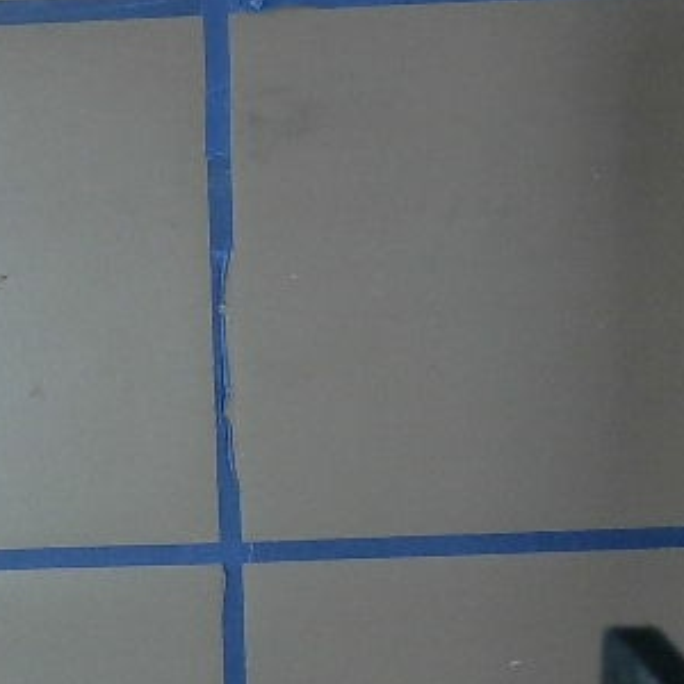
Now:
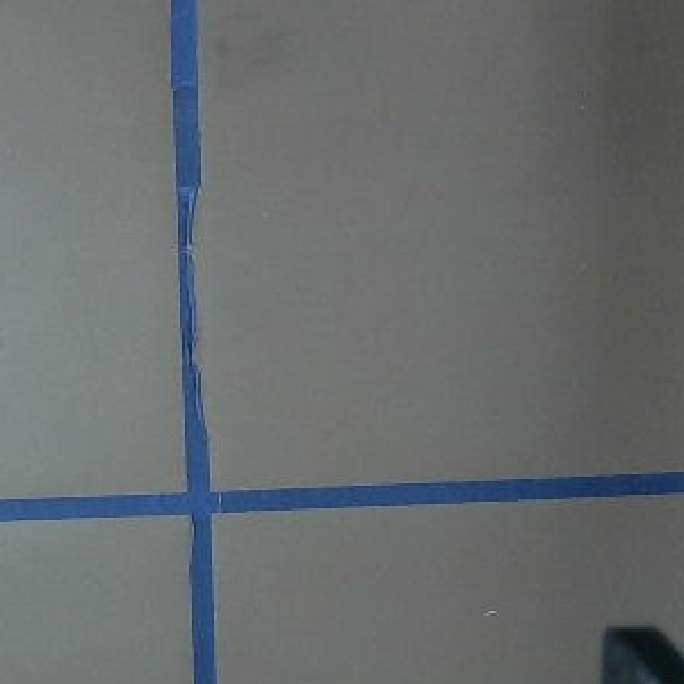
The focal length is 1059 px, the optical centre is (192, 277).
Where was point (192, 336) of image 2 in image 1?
[225, 392]
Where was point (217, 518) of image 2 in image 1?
[248, 568]
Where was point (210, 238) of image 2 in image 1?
[242, 299]
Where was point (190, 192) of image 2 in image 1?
[223, 256]
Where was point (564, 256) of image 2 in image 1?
[581, 317]
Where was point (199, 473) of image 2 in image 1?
[231, 523]
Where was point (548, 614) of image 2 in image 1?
[571, 665]
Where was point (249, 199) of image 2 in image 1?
[279, 262]
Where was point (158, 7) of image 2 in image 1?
[193, 84]
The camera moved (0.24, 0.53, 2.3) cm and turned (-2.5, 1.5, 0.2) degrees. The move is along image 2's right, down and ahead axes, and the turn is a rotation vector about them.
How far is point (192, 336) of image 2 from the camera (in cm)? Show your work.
Match in image 1: (225, 392)
Lens distortion: small
Without the rotation = (225, 392) rotated by (2.5, -1.5, -0.2) degrees = (198, 345)
Parallax in y = 345 - 336 = 9 px, too small to triangulate
Depth by eye ≈ 43.9 cm
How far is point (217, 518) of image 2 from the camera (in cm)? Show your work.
Match in image 1: (248, 568)
Lens distortion: small
Without the rotation = (248, 568) rotated by (2.5, -1.5, -0.2) degrees = (221, 518)
Parallax in x = 221 - 217 = 4 px, too small to triangulate
Depth by eye ≈ 46.2 cm
